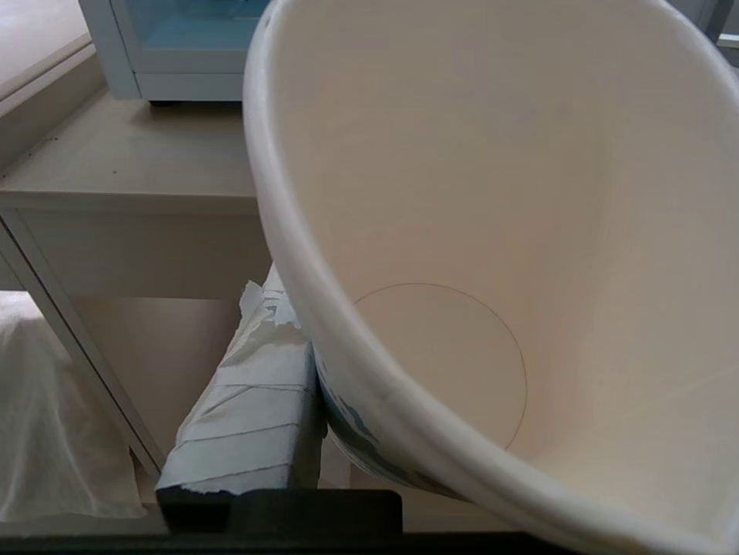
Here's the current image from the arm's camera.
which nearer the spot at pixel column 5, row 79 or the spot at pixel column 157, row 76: The spot at pixel column 157, row 76.
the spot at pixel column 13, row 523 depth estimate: 0.74 m.
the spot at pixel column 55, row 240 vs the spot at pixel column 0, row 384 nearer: The spot at pixel column 55, row 240.
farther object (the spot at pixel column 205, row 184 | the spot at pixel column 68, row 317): The spot at pixel column 68, row 317.
